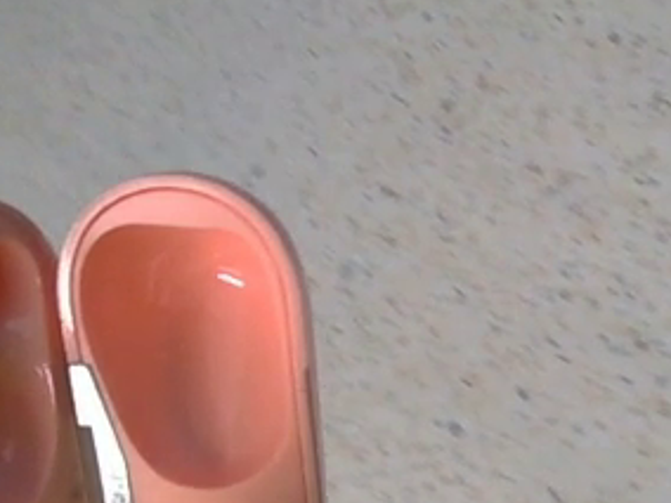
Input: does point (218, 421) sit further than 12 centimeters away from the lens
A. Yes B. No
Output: B
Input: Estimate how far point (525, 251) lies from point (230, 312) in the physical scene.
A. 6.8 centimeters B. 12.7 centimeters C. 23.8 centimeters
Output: C
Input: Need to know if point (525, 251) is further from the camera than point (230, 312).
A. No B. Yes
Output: B
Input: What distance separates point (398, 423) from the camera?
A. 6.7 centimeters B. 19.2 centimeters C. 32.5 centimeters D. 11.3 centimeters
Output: C
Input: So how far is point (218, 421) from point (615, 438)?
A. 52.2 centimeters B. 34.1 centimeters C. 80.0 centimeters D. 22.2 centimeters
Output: D
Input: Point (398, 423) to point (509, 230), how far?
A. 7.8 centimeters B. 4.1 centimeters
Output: A
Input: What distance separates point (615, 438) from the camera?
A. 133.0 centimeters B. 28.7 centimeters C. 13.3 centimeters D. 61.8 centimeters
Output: B
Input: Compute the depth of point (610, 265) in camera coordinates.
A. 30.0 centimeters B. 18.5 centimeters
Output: A
